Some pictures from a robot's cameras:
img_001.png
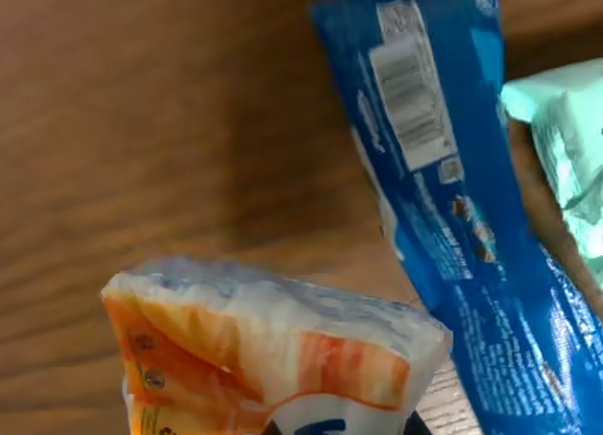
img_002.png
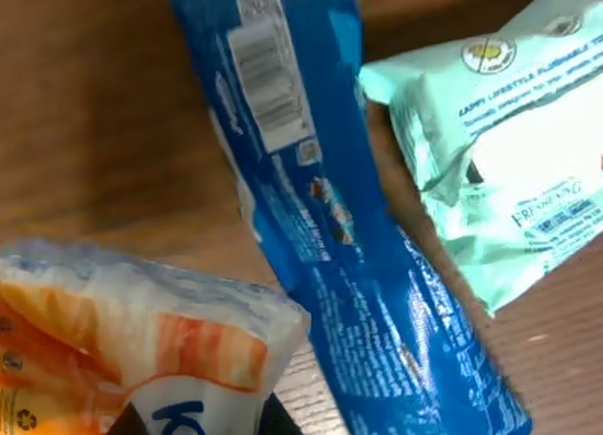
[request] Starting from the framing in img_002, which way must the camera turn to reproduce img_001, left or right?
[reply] Left
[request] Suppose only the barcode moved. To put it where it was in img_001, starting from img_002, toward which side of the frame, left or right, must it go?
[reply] Right
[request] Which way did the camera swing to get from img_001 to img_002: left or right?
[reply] Right
